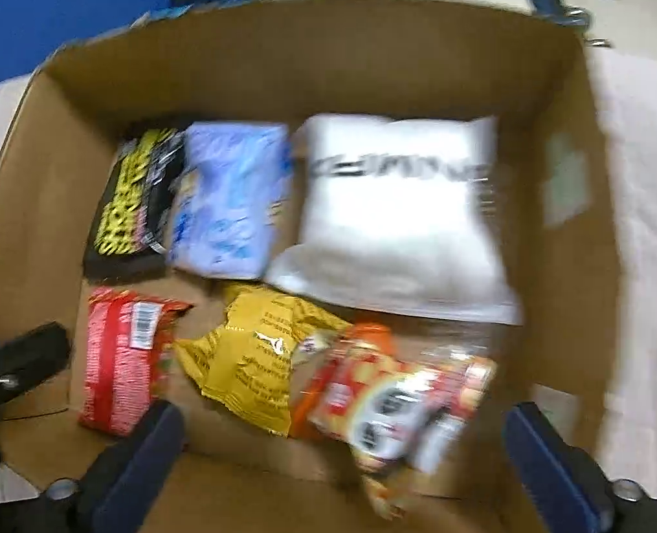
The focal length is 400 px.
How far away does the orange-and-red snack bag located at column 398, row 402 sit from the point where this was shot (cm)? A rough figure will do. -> 16 centimetres
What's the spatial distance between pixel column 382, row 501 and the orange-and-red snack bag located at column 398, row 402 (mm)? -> 47 millimetres
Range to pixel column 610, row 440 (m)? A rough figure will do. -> 0.11 metres
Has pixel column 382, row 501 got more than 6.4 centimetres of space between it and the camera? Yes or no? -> yes
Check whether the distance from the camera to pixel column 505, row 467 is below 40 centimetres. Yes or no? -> yes
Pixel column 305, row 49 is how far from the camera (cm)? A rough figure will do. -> 19 centimetres
